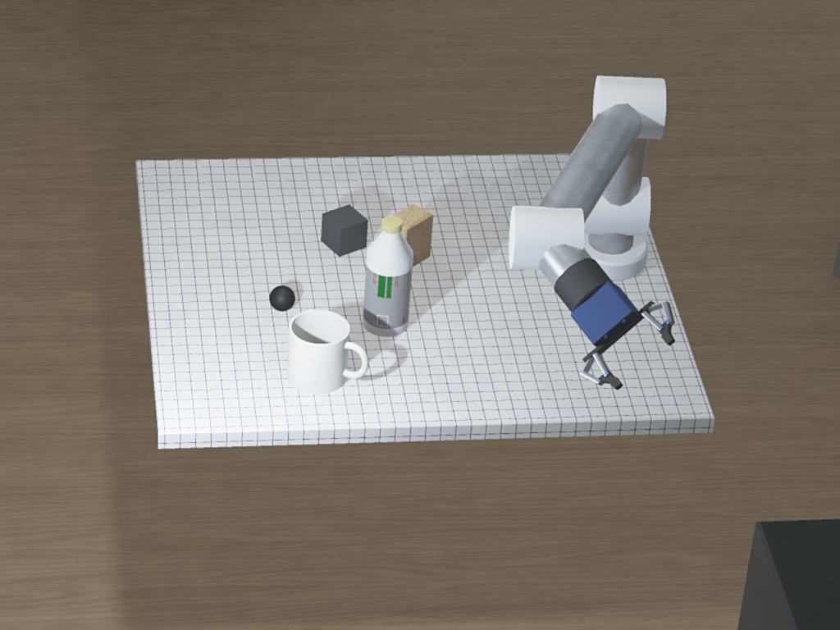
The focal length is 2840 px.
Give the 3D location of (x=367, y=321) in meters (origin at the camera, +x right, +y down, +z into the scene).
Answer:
(-0.078, 0.009, 4.271)

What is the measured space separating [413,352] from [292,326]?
0.21 metres

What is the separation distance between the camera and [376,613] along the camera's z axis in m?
5.00

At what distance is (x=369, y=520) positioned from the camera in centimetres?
521.1

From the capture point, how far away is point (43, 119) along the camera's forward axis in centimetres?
626.3

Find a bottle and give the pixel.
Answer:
[388,281]

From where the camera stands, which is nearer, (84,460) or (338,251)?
(338,251)

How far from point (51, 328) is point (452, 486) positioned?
0.90 m

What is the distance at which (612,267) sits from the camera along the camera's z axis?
173.65 inches

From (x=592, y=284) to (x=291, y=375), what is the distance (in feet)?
1.54

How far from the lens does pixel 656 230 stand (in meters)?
6.06

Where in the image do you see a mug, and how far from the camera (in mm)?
(321,352), 4103 mm

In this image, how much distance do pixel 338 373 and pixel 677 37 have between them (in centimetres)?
279.6

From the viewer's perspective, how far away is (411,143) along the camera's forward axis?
247.05 inches

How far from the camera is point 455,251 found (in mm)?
4470

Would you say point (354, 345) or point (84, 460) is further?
point (84, 460)

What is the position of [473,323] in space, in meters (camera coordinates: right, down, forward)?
(0.082, 0.013, 4.315)

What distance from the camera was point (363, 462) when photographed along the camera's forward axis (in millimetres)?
5349
